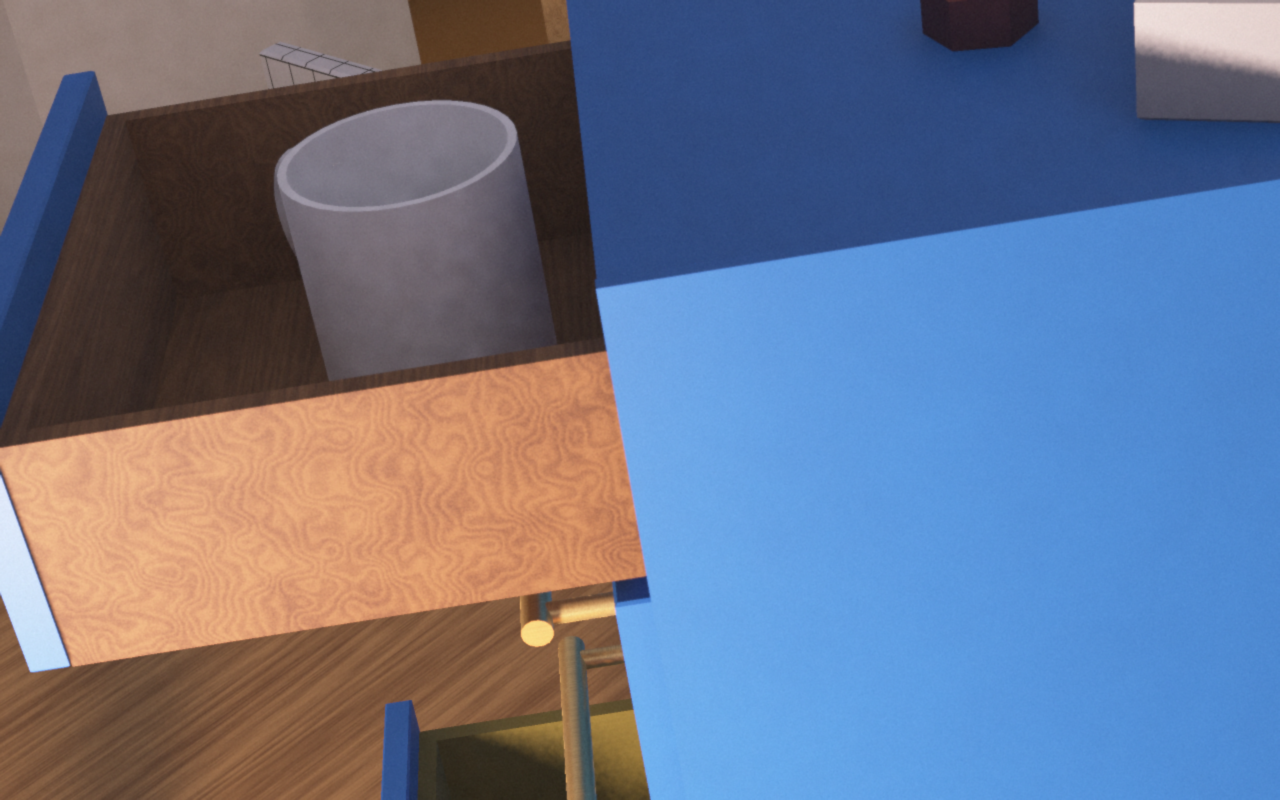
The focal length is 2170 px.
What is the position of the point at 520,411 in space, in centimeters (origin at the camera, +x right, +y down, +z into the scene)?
(-3.4, 0.3, 61.8)

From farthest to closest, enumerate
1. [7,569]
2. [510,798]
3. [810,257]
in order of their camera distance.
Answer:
1. [510,798]
2. [7,569]
3. [810,257]

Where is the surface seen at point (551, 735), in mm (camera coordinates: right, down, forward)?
(-40, 150, 968)

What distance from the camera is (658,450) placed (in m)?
0.616

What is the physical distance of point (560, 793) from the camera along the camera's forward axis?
987mm

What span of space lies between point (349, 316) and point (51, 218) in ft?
0.337

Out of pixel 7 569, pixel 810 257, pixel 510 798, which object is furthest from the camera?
pixel 510 798

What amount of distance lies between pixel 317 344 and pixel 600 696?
1.720 ft

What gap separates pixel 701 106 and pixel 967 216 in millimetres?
118

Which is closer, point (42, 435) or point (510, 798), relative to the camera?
point (42, 435)

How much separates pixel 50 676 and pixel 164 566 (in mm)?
774

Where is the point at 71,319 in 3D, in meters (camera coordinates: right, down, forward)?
(-0.180, -0.025, 0.685)

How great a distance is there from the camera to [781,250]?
591mm

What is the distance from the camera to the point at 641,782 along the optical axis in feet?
3.237

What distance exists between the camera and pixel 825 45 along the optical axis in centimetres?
70.4

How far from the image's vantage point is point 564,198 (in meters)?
0.829

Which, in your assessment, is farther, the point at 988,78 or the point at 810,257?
the point at 988,78

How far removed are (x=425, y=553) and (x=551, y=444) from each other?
0.174ft

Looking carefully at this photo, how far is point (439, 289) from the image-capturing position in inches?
27.54

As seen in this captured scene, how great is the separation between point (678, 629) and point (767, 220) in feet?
0.423

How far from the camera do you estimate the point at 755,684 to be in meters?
0.664

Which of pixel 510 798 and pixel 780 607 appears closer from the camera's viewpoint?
pixel 780 607

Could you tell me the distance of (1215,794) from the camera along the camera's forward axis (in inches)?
27.59
